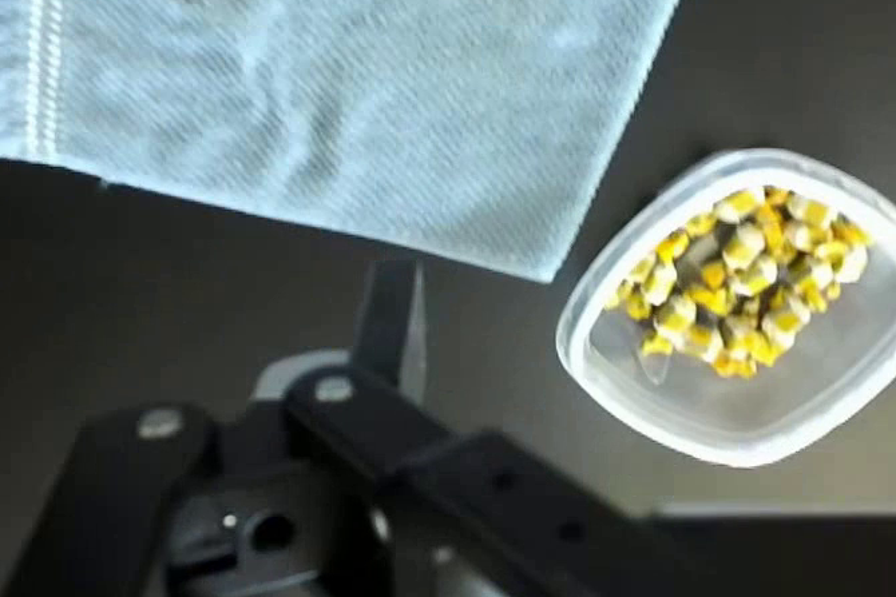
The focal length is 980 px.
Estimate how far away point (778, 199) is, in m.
0.51
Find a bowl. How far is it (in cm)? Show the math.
Position in the image: (749, 306)
Edges: (634, 428), (872, 190)
Size in the image = √((872 - 634)² + (428 - 190)²) = 337 px
True size ≈ 17.3 cm
Distance = focal length · true size / size in the image = 980 · 17.3 / 337 = 50.3 cm
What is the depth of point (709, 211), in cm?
50.5
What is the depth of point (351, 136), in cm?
47.3
